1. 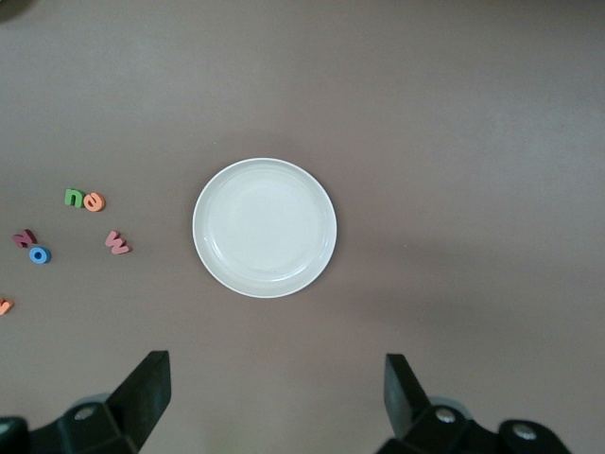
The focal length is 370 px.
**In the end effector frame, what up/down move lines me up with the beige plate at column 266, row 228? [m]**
0.018 up

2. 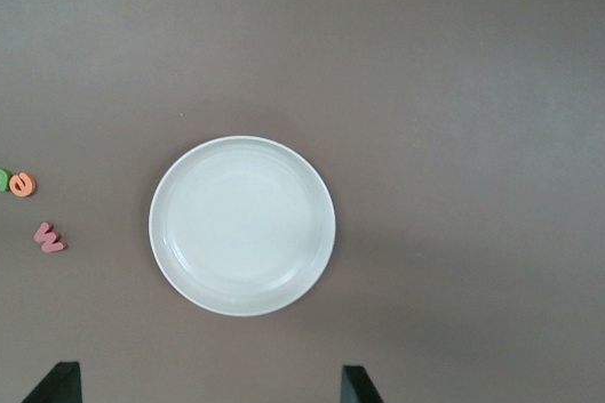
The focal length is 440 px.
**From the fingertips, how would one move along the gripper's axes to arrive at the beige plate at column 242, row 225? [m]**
0.011 right, 0.009 up, 0.331 forward

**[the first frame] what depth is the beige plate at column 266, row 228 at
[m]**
0.525

